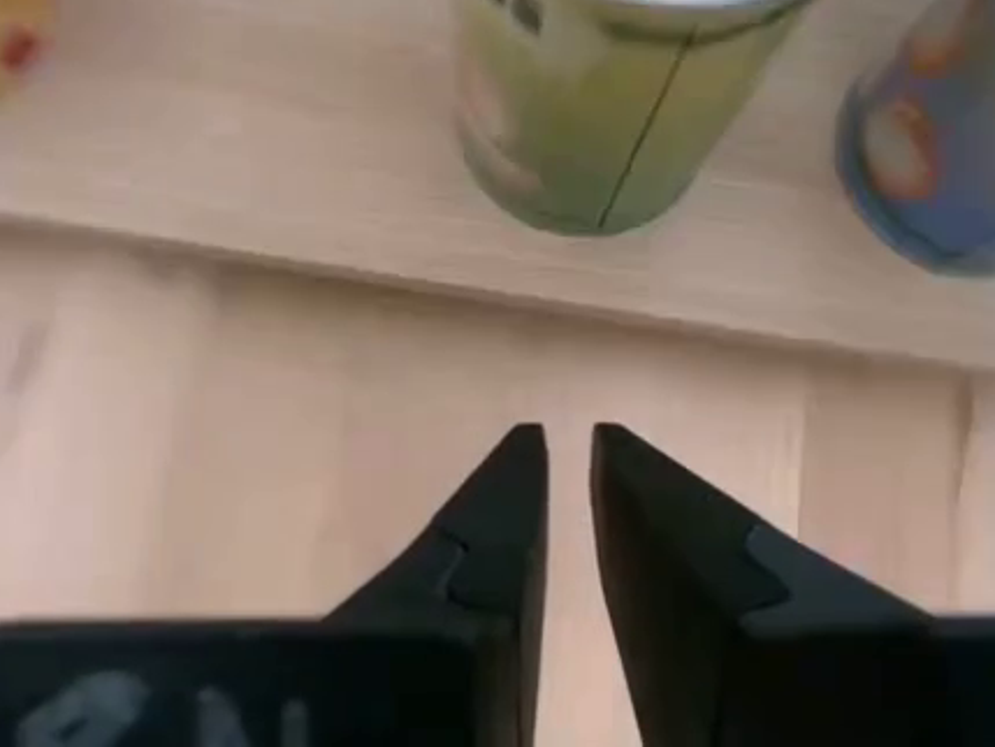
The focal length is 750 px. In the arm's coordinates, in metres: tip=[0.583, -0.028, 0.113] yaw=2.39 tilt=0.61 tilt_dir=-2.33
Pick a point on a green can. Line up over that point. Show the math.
Green can: pixel (622, 73)
Going straight down, the gripper lands at: (536, 488)
Error right in the picture ≈ 0.007 m
Error up in the picture ≈ 0.057 m
Picture right, in the arm's axes = (cos(yaw), sin(yaw)) = (cos(2.39), sin(2.39)) = (-0.731, 0.683)
Picture up, in the arm's axes = (-sin(yaw), cos(yaw)) = (-0.683, -0.731)
Move = error right × picture right + error up × picture up = 0.007 × (-0.731, 0.683) + 0.057 × (-0.683, -0.731) = (-0.044, -0.037) m
New position = tip + move = (0.583, -0.028) + (-0.044, -0.037) = (0.539, -0.065) m
Distance to move = √((-0.044)² + (-0.037)²) = 0.057 m
Lined up before the move (within 0.02 m)? 0.057 ≥ 0.02, so no
